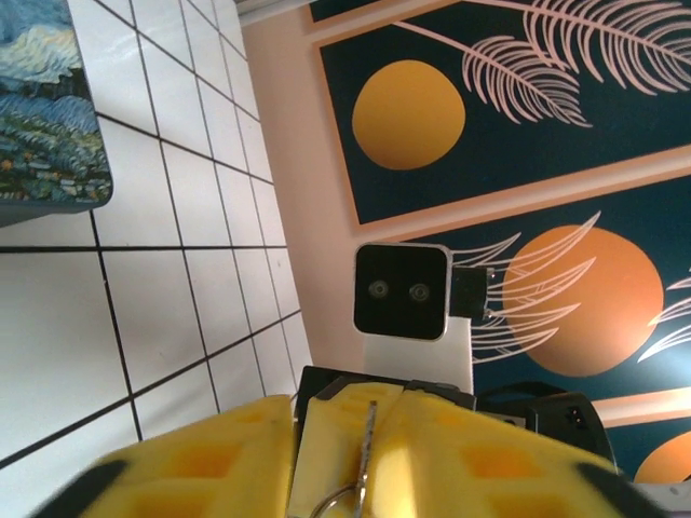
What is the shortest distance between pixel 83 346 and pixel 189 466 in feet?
0.73

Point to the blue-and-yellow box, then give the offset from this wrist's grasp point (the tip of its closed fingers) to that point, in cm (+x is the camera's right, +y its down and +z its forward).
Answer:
(43, 108), offset (-11.9, -9.4, 7.1)

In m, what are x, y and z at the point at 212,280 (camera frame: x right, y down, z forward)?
(-0.128, 0.018, 0.417)

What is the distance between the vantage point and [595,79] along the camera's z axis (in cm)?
64.4

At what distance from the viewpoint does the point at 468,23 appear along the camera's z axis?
0.68 m

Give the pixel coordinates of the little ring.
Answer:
(337, 499)

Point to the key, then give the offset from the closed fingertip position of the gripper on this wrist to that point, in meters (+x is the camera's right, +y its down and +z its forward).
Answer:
[367, 442], offset (0.004, 0.010, 0.009)

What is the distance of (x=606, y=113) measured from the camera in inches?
25.28

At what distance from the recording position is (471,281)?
18.9cm

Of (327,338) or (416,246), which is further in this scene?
(327,338)

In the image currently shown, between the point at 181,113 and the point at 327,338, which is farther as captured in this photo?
the point at 327,338

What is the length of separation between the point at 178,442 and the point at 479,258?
660 millimetres

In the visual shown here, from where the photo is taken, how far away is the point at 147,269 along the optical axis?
323 millimetres

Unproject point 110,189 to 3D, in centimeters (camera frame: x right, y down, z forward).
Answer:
(-10.6, -3.3, 19.3)

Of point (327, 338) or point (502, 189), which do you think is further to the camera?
point (327, 338)

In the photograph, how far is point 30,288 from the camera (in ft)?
0.74

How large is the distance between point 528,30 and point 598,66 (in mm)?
119

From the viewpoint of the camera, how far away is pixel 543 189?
2.166ft

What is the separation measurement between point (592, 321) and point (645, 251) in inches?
5.05

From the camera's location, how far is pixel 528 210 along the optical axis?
0.67 m
